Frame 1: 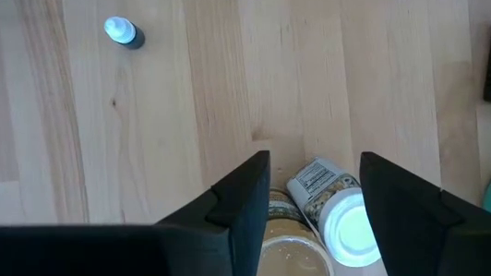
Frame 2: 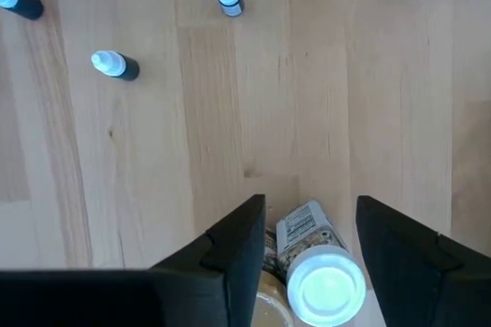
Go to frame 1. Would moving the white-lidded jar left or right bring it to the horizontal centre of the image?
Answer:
left
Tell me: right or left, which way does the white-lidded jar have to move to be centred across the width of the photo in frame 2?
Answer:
left
